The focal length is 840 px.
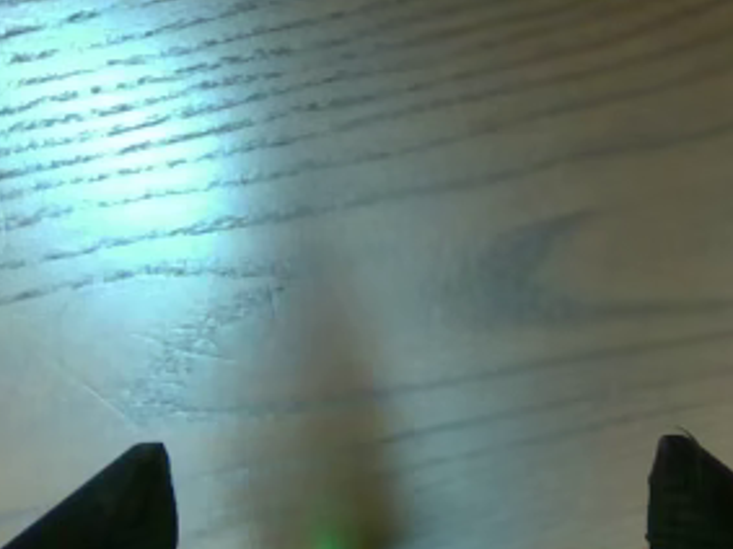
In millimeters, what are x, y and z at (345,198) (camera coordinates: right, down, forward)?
(-5, -18, 194)

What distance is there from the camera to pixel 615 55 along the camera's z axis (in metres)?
0.18

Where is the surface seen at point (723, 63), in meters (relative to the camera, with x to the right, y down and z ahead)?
(0.083, -0.049, 0.187)

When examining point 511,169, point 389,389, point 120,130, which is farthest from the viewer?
point 389,389

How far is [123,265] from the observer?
0.20 metres

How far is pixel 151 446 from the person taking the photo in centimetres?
9.5

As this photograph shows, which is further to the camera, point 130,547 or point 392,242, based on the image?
point 392,242

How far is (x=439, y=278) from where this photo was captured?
8.51 inches

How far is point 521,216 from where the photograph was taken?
20.7 cm

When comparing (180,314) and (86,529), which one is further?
(180,314)

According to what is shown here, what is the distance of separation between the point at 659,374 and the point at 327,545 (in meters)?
0.12

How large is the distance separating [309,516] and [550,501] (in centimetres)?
8.4

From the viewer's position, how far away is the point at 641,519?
1.037ft

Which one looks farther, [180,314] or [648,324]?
[648,324]

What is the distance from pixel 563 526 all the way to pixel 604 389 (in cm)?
7.4

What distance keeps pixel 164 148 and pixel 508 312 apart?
0.337ft

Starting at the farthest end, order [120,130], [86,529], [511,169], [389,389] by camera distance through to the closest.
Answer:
[389,389]
[511,169]
[120,130]
[86,529]

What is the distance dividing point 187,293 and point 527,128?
89mm

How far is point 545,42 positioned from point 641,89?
2.8cm

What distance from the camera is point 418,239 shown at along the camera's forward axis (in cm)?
20.6

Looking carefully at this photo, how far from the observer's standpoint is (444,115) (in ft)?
0.60

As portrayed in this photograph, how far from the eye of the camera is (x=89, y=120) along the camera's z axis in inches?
6.71

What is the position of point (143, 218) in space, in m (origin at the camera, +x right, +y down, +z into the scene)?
(-0.049, -0.013, 0.189)
